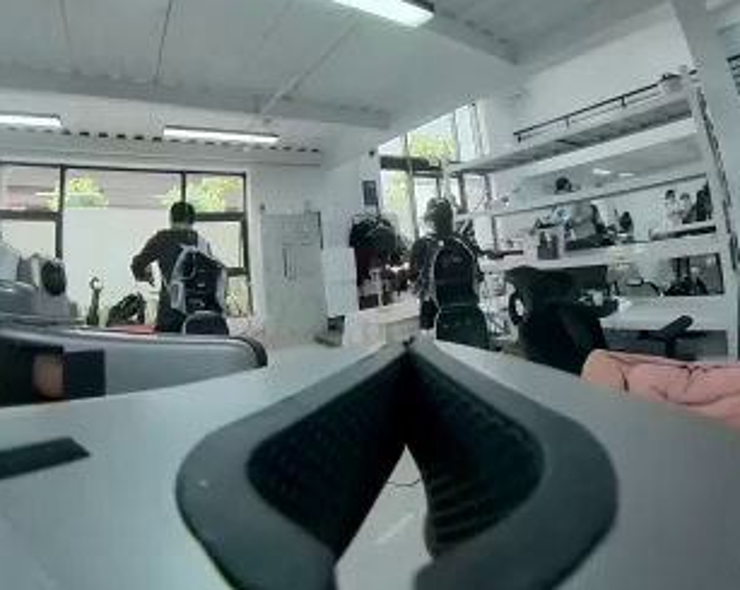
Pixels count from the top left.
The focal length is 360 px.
How far off is the pink chair at (x=717, y=398) from whoever took this picture?
[A] 71 cm
[B] 45 cm
[C] 29 cm
[A]

The pink chair at (x=717, y=398) and the spot at (x=254, y=331): distance?
[A] 494 cm
[B] 1928 cm
[C] 3808 cm
[D] 976 cm
[A]

dist the spot at (x=661, y=39) to the spot at (x=259, y=15)?
[A] 1183 cm
[B] 2357 cm
[C] 594 cm
[D] 4695 cm
[C]

Can you tell if the spot at (x=196, y=97) is more than 100 cm away from the camera?
[A] Yes
[B] No
[A]

Let me know the depth of the spot at (x=259, y=15).
[A] 422 cm
[B] 912 cm
[C] 196 cm
[D] 91 cm
[C]

In this picture, how far from the camera is the spot at (x=485, y=6)?
[A] 135 cm
[B] 194 cm
[C] 280 cm
[B]

